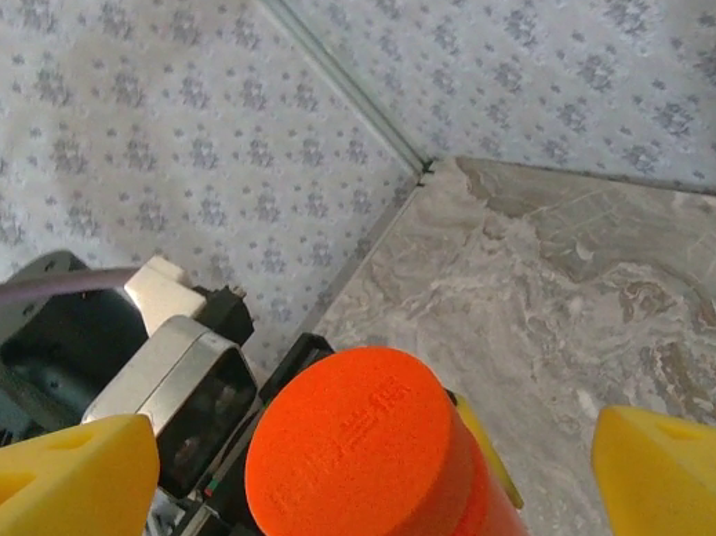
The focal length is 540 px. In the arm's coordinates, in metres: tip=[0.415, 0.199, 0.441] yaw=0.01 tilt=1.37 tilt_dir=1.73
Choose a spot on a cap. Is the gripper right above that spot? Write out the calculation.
Cap: pixel (355, 447)
Spot straight below the gripper: (443, 485)
Offset right in the image ≈ -0.016 m
Offset up in the image ≈ 0.009 m
Image right, in the arm's axes = (cos(yaw), sin(yaw)) = (cos(0.01), sin(0.01)) = (1.000, 0.010)
Image up, in the arm's axes = (-sin(yaw), cos(yaw)) = (-0.010, 1.000)
Move = offset right × image right + offset up × image up = -0.016 × (1.000, 0.010) + 0.009 × (-0.010, 1.000) = (-0.016, 0.009) m
New position = tip + move = (0.415, 0.199) + (-0.016, 0.009) = (0.399, 0.208) m
Distance to move = √((-0.016)² + 0.009²) = 0.018 m
Lined up (within 0.02 m)? 0.018 < 0.02, so yes
